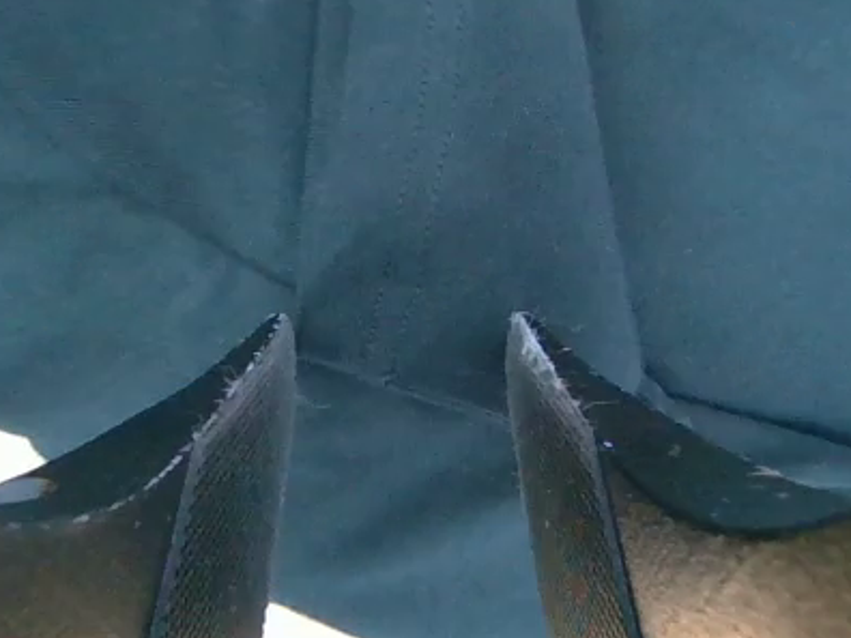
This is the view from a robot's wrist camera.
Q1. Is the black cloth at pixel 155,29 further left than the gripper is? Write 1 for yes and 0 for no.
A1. 1

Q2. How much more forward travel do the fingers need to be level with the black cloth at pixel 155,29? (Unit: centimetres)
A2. 5.0 centimetres

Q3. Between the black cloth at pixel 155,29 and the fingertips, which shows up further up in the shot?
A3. the black cloth at pixel 155,29

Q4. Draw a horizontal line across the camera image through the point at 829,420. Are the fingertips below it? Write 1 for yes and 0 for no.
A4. 0

